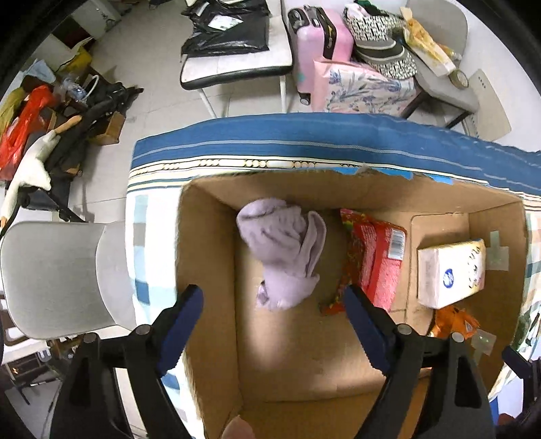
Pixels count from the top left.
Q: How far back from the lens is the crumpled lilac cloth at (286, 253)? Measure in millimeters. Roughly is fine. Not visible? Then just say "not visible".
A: 141 millimetres.
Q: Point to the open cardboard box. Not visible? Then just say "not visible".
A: (206, 263)
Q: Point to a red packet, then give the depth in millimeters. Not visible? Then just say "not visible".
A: (379, 260), 171 millimetres
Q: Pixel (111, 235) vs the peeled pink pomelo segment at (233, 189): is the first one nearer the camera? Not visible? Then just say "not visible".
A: not visible
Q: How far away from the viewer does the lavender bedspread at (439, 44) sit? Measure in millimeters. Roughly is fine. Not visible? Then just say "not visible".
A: not visible
